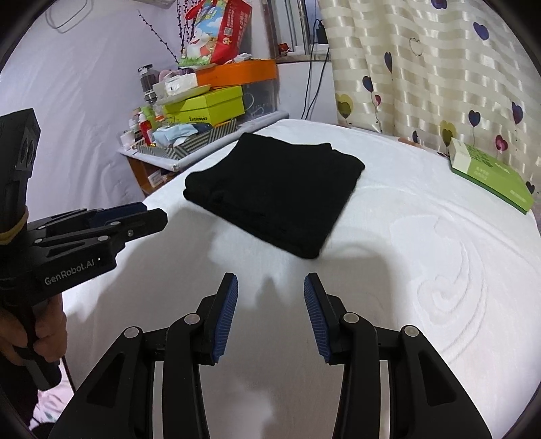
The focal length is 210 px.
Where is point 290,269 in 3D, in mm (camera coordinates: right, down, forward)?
(21, 40, 192)

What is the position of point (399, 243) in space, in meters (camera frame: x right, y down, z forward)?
(0.142, 0.018, 0.194)

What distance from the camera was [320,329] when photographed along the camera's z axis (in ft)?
0.259

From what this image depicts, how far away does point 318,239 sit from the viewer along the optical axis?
0.191 metres

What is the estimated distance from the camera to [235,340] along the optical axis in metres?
0.147

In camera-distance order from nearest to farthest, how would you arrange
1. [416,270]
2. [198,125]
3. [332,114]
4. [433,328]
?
[433,328], [416,270], [198,125], [332,114]

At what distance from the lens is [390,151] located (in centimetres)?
35.6

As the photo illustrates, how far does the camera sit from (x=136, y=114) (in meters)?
0.787

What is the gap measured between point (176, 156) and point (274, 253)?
1.299ft

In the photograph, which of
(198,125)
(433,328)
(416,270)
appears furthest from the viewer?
(198,125)

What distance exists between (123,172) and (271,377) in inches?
46.76

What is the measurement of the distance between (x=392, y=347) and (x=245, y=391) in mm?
110

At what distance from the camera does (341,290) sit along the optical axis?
0.553ft

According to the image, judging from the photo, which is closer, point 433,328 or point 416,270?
point 433,328

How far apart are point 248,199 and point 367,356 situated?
0.192 metres

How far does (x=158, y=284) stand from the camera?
0.193 m

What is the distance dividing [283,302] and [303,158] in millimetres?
214

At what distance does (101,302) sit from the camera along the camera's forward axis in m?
0.177

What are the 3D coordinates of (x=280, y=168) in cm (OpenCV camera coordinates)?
(1.7, -8.1, 28.1)

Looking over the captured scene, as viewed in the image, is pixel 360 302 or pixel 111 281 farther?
pixel 111 281

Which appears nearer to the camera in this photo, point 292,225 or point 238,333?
point 238,333

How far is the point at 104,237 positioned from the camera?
89 mm

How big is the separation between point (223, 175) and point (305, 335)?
0.695ft
